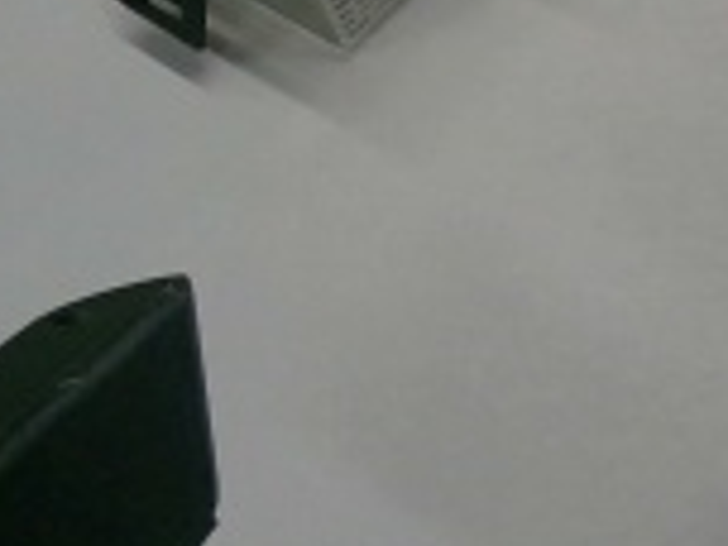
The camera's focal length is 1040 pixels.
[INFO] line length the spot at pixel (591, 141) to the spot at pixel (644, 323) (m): 0.040
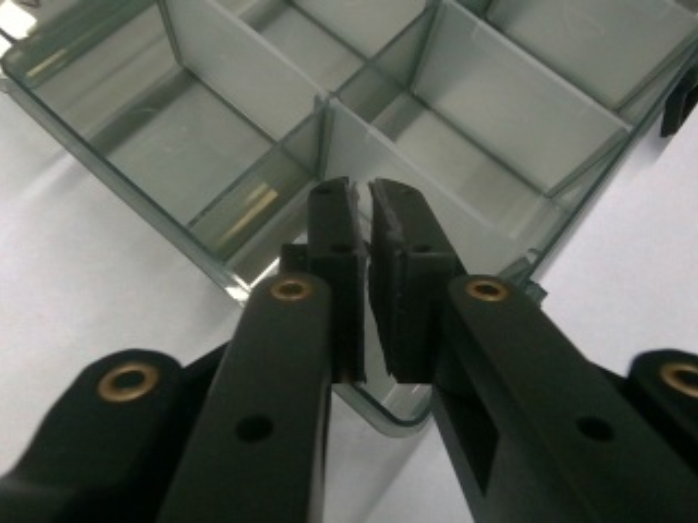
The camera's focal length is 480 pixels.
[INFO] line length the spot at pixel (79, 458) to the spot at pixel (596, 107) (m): 0.135
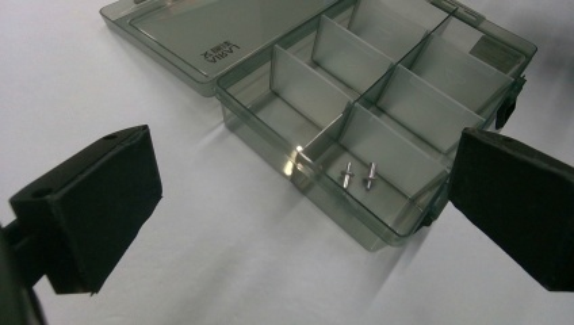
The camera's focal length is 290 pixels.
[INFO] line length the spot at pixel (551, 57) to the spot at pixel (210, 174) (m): 0.333
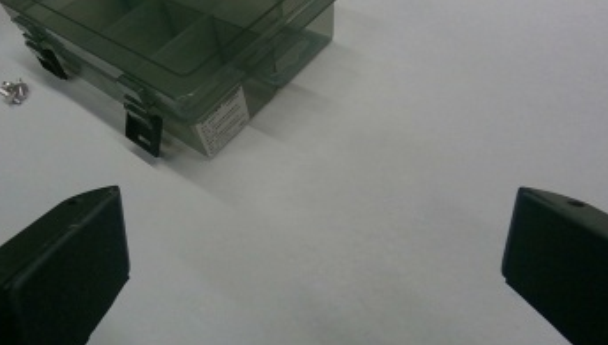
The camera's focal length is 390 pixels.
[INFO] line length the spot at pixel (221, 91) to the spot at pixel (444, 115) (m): 0.126
